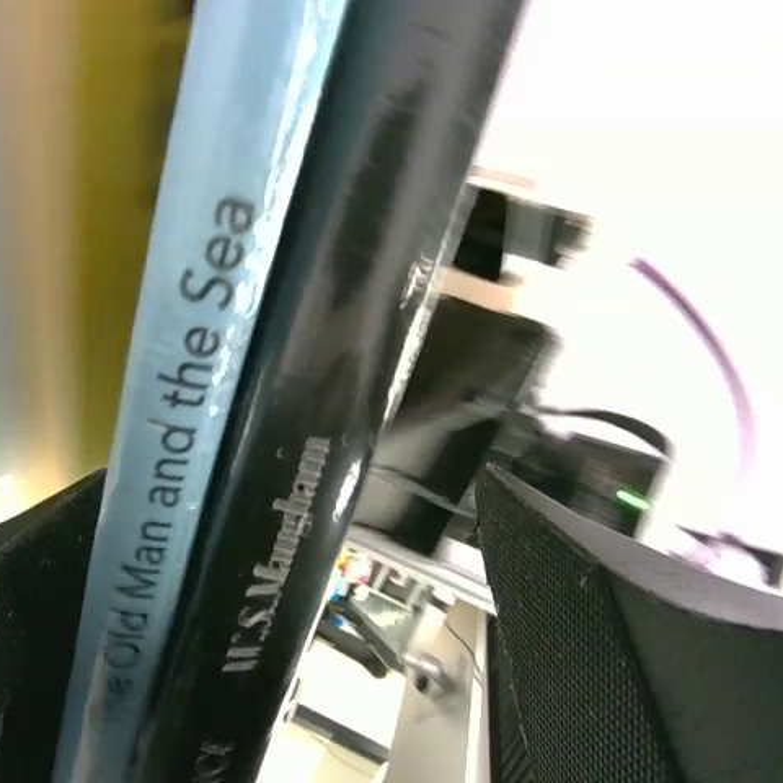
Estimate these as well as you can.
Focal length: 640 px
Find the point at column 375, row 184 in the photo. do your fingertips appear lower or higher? In the photo, the fingertips appear lower than the point at column 375, row 184.
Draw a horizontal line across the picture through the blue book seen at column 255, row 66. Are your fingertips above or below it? In the picture, the fingertips are below the blue book seen at column 255, row 66.
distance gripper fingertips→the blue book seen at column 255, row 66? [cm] Around 10 centimeters to the blue book seen at column 255, row 66.
